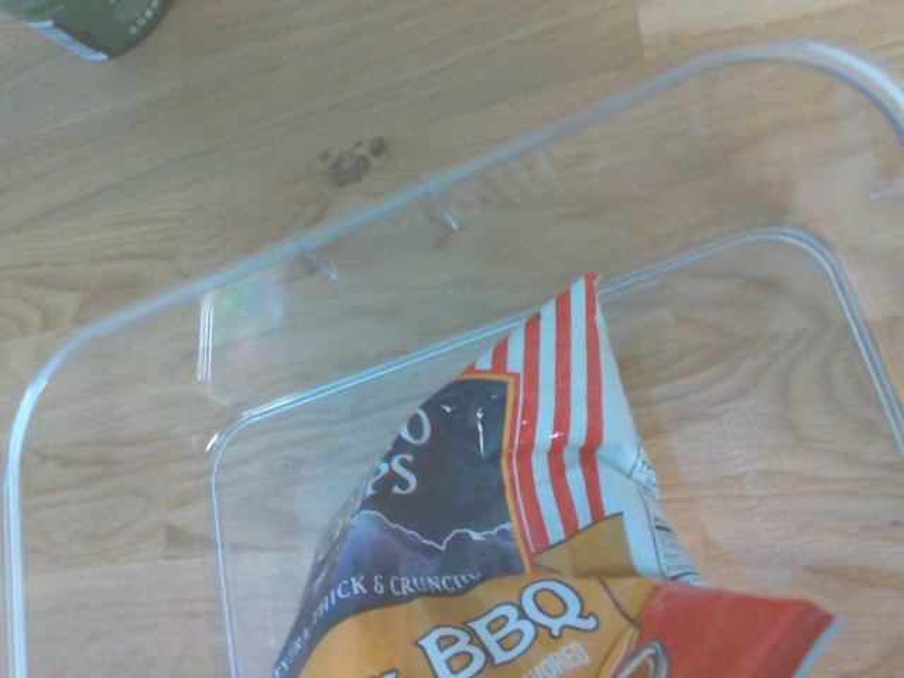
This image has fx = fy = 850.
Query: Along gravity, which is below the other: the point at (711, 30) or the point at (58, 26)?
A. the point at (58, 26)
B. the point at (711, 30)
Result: B
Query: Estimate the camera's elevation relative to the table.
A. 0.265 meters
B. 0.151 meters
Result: A
